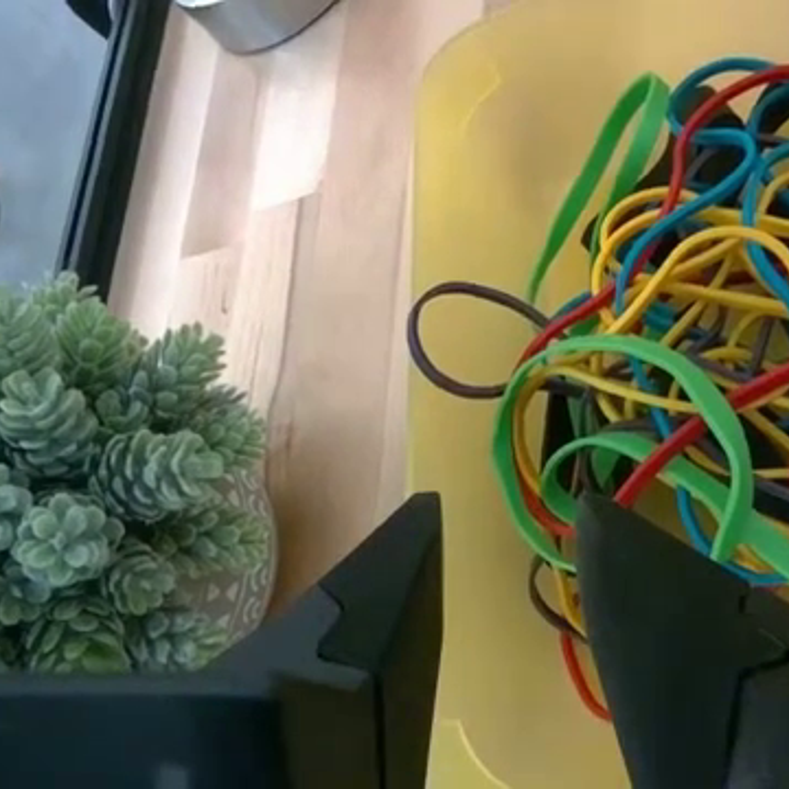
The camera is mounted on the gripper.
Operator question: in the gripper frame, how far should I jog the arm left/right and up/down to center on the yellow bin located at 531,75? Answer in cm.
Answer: right 1.2 centimetres; up 7.3 centimetres
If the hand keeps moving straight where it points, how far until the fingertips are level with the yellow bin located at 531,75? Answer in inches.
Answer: 4.5 inches
